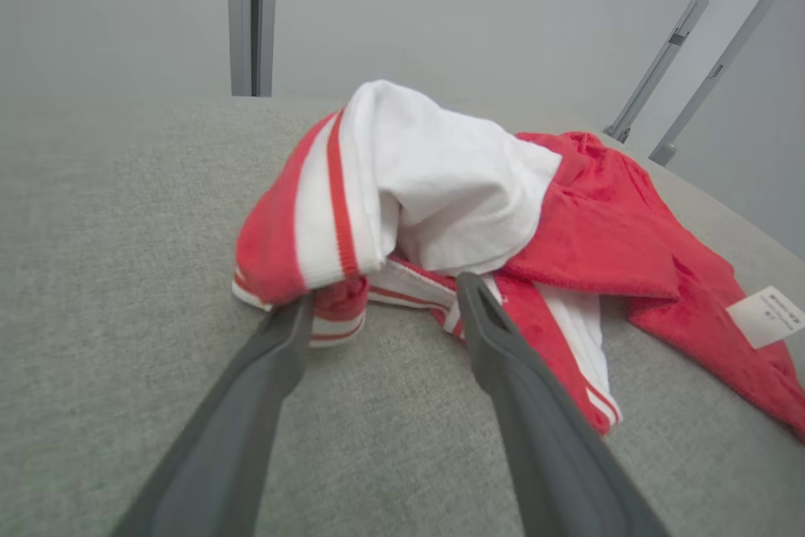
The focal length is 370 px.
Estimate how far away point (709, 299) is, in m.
0.19
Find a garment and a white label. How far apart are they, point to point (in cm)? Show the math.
Garment: at (417, 198), depth ≈ 12.4 cm
White label: at (768, 318), depth ≈ 18.2 cm
Offset across the image ≈ 19.2 cm
Depth offset = 18.2 − 12.4 = 5.8 cm
Total distance = √(offset across the image² + depth offset²) = √(19.2² + 5.8²) = 20.1 cm
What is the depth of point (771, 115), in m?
0.82
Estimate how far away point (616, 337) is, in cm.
19.2
